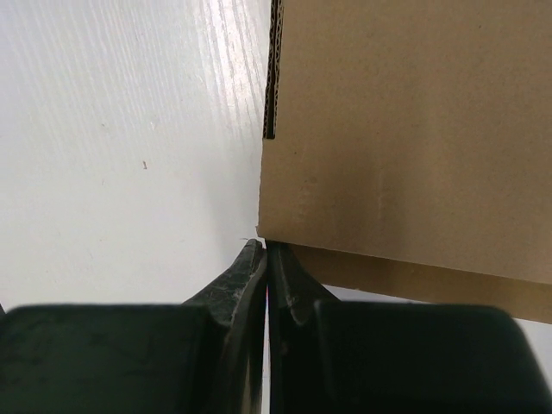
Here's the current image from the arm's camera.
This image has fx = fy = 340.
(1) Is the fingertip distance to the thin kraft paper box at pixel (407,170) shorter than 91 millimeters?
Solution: yes
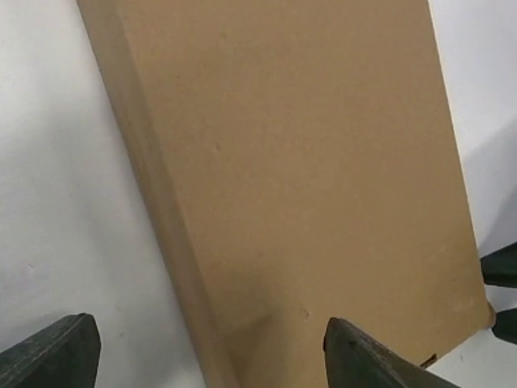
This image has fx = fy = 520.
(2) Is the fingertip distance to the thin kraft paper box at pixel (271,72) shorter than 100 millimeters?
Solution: yes
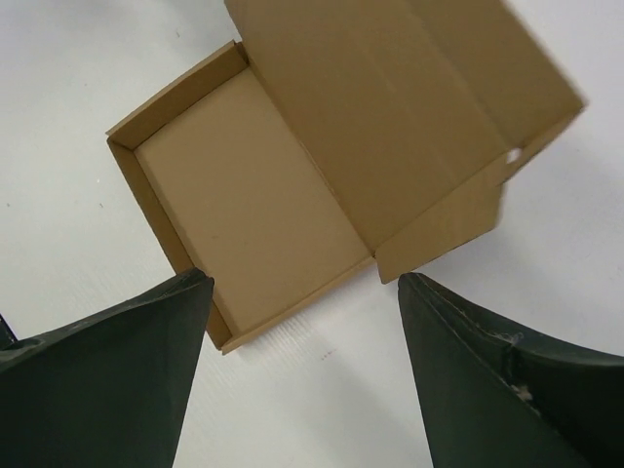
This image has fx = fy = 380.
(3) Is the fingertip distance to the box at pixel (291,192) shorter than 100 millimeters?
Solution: no
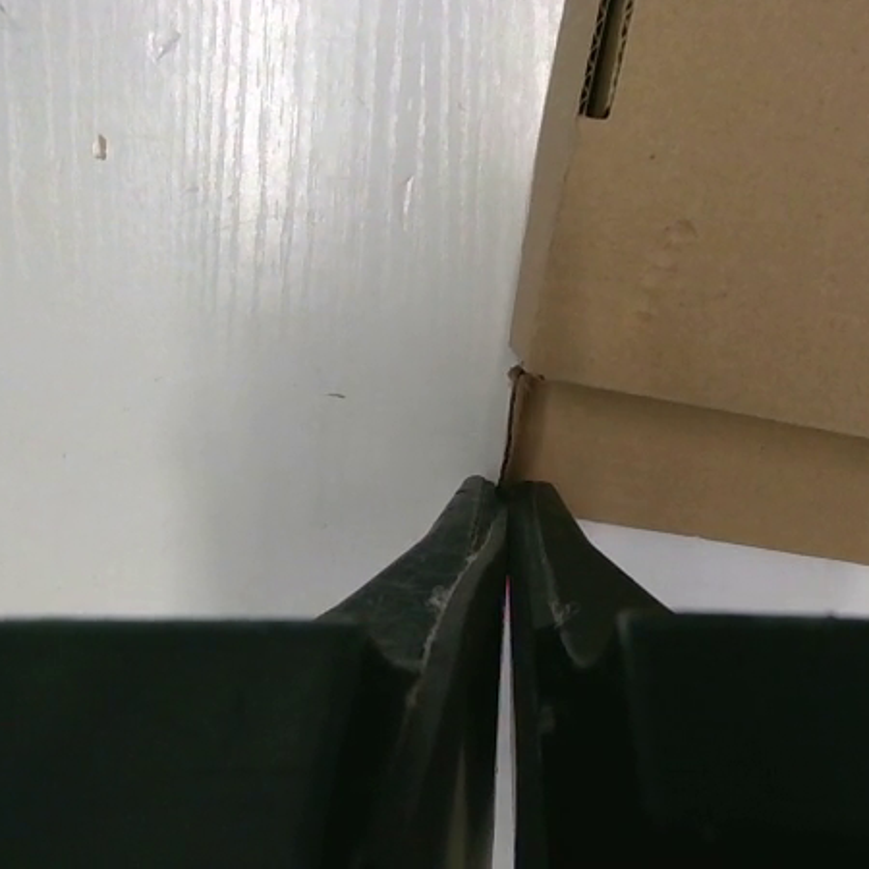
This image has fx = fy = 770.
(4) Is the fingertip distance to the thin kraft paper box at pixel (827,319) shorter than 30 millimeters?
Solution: no
